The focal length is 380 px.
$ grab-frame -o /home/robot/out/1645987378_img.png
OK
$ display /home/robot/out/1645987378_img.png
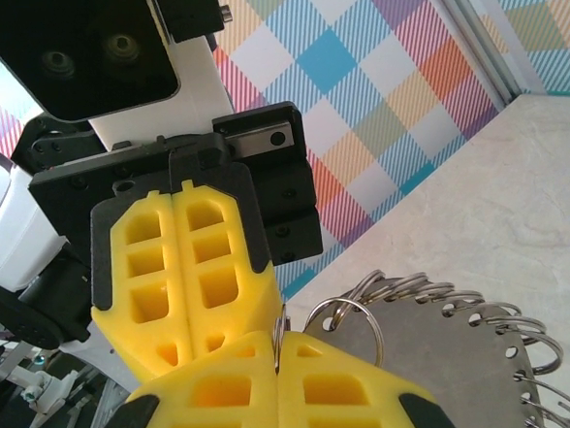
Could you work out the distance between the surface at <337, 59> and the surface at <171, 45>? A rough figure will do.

I get 67 centimetres.

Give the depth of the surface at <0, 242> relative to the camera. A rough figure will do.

That's 33 centimetres.

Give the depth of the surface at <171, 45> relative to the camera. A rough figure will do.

Looks like 11 centimetres.

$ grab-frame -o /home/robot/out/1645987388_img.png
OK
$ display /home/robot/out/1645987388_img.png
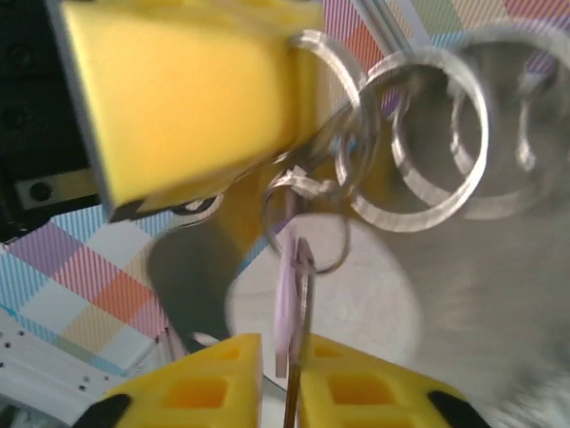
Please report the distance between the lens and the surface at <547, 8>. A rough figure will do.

Its depth is about 53 centimetres.

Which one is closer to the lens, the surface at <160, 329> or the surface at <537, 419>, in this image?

Looks like the surface at <537, 419>.

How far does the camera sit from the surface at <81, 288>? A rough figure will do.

It's roughly 71 centimetres from the lens.

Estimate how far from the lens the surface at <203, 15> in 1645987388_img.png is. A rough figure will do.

Around 6 centimetres.

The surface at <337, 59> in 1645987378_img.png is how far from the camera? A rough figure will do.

About 72 centimetres from the camera.

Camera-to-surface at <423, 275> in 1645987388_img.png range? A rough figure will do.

It's 49 centimetres away.

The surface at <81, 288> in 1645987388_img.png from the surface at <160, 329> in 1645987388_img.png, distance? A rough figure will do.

They're about 19 centimetres apart.

